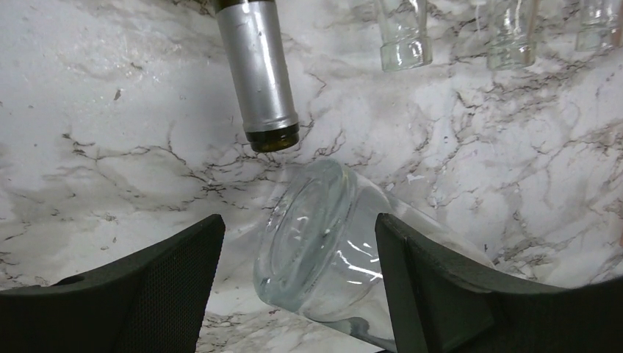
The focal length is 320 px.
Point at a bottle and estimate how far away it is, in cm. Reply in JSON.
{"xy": [247, 18], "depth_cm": 14.2}
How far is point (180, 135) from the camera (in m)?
0.197
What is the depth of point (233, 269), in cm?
23.3
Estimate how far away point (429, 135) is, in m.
0.263
